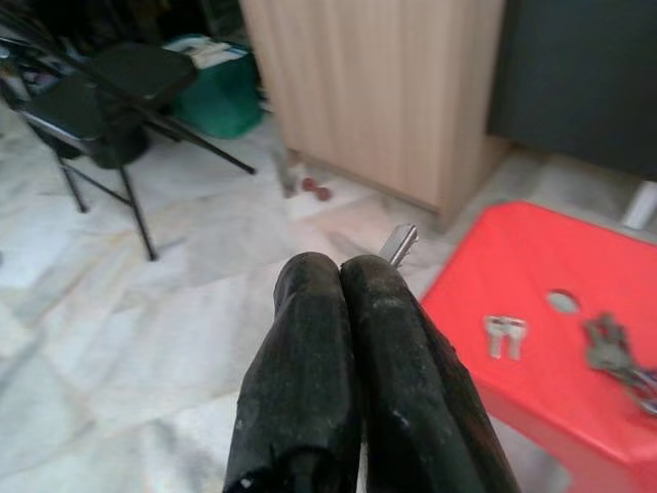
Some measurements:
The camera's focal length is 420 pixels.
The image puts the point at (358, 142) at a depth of 110 cm.
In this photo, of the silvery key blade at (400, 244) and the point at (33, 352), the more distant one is the point at (33, 352).
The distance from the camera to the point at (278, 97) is 120 cm.
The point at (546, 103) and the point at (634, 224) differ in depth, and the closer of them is the point at (546, 103).
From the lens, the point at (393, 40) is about 83 cm away.
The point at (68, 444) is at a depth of 93 cm.
